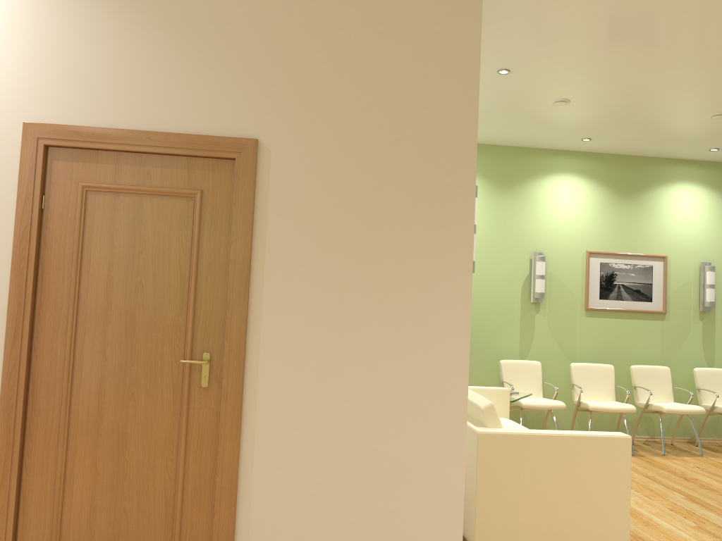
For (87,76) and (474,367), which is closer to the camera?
(87,76)

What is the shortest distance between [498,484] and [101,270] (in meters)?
2.28

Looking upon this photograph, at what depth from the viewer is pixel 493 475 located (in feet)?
10.9

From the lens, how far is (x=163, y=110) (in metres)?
2.85

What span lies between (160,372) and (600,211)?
6.00 meters

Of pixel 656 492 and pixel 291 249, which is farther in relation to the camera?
pixel 656 492

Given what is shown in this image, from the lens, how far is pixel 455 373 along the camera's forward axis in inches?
115

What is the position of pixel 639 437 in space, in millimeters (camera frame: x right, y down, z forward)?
(3221, 1931, 7240)

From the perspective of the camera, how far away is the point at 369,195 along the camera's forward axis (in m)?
2.92

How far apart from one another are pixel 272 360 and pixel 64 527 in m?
1.14

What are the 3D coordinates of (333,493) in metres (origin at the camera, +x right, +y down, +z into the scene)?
(-0.12, 1.01, 2.83)

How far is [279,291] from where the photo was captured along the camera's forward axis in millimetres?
2855

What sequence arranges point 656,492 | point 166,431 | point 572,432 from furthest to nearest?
point 656,492 > point 572,432 > point 166,431

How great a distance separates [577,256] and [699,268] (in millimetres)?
1517

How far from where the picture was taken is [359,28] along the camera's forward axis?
9.73ft

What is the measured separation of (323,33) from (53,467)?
230cm

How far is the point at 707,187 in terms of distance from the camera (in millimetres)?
7514

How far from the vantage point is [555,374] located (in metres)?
7.19

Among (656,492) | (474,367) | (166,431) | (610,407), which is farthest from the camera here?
(474,367)

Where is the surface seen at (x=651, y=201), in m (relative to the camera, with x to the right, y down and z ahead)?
(3.45, -0.82, 7.43)

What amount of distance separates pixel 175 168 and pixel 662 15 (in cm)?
326

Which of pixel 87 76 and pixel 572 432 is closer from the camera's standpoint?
pixel 87 76

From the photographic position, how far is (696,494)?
5.05 meters
